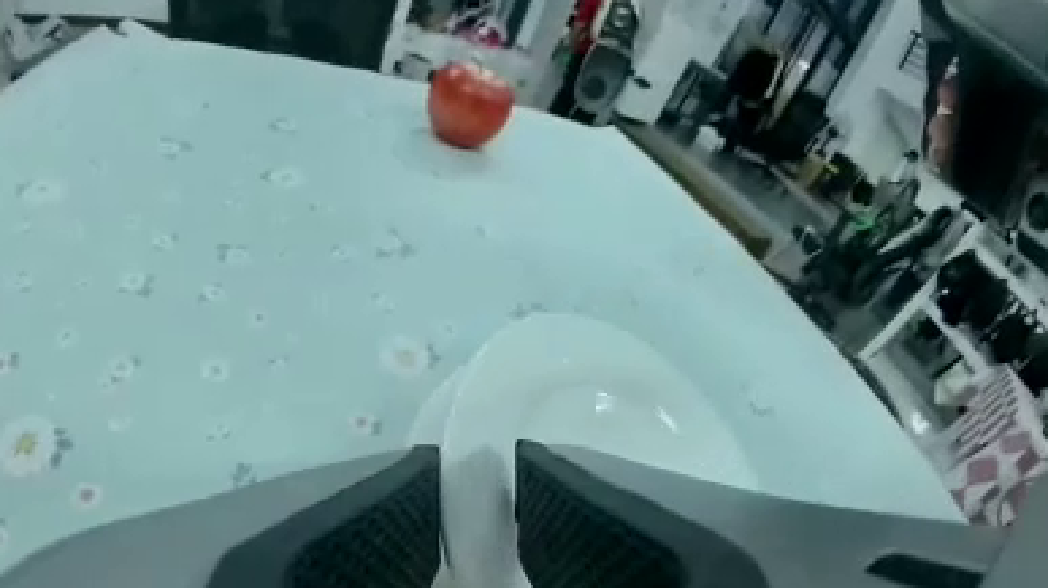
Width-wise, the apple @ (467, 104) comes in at 8 cm.
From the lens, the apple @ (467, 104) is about 35 cm away.
